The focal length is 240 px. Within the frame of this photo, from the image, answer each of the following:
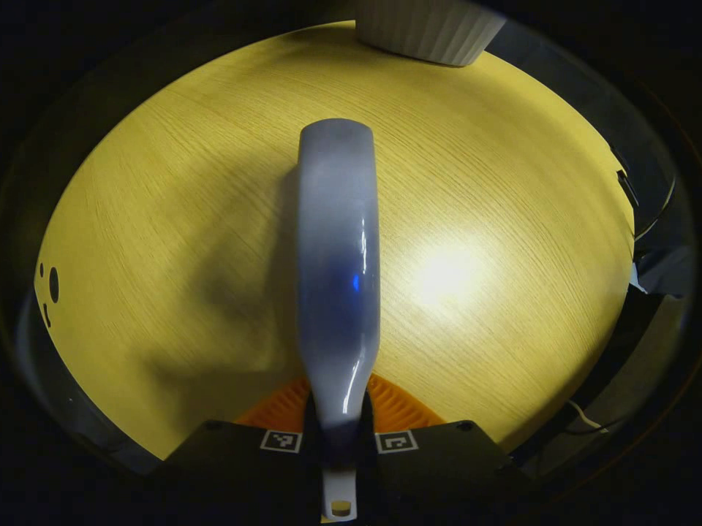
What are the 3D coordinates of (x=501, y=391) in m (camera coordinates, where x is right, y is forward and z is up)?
(0.137, 0.146, -0.128)

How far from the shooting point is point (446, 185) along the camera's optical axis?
5.56 inches

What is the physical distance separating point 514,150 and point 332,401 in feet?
0.800

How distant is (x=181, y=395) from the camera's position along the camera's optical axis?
13.0 centimetres

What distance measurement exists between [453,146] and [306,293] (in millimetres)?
157

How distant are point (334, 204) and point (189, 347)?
6.07 inches

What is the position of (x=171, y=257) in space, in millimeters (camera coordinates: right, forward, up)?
(-124, 127, 5)

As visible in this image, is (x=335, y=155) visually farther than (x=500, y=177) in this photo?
No

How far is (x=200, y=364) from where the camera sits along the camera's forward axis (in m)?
0.131

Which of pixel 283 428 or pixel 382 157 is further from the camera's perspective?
pixel 382 157

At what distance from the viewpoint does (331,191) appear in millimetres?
82

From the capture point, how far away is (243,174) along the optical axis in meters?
0.129

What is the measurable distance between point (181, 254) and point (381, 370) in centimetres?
16.1

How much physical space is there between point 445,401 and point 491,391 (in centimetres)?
4.7

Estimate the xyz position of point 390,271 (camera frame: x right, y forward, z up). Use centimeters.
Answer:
(2.3, 13.8, -0.6)

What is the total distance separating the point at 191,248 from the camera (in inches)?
5.05

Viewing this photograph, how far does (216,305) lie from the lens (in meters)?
0.131

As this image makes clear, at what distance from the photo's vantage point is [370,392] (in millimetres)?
96

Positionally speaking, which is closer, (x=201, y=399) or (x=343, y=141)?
(x=343, y=141)

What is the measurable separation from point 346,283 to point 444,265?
0.286ft

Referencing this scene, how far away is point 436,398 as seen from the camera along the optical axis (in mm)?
141
